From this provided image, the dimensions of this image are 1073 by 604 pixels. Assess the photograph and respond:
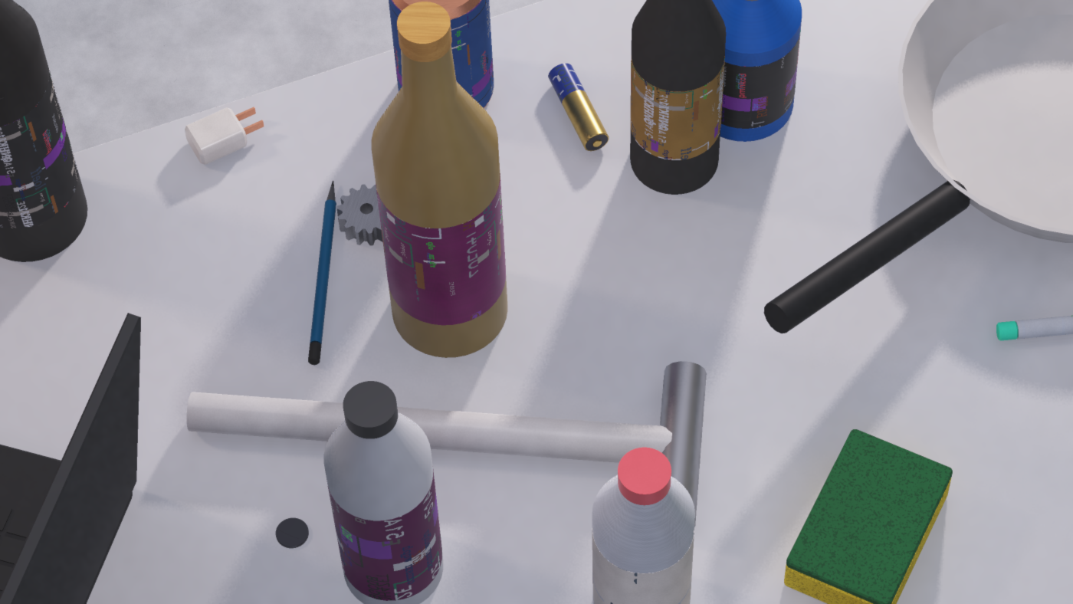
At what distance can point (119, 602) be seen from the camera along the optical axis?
1.69m

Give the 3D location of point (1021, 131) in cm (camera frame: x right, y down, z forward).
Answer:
(32.8, -11.5, 185.7)

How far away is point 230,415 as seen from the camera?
68.10 inches

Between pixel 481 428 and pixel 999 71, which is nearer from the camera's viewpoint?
pixel 481 428

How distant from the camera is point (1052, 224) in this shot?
5.959 feet

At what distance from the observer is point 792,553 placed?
166.0cm

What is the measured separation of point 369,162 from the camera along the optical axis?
186.1cm

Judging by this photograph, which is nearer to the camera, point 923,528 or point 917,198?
point 923,528

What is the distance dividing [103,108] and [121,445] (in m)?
1.36

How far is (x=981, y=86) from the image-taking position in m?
1.88

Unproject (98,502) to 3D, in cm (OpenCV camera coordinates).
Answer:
(-25.6, 11.7, 160.6)

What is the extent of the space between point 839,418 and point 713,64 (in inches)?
9.41

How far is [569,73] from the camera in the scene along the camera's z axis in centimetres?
187.5

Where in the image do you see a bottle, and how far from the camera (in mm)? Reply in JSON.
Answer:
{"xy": [439, 198], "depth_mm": 1624}

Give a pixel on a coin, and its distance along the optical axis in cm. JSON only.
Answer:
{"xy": [292, 533], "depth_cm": 170.8}

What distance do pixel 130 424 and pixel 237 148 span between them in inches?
11.69

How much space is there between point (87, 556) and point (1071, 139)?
0.71 m

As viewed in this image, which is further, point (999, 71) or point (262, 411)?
point (999, 71)

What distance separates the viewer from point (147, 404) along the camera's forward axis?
1763mm
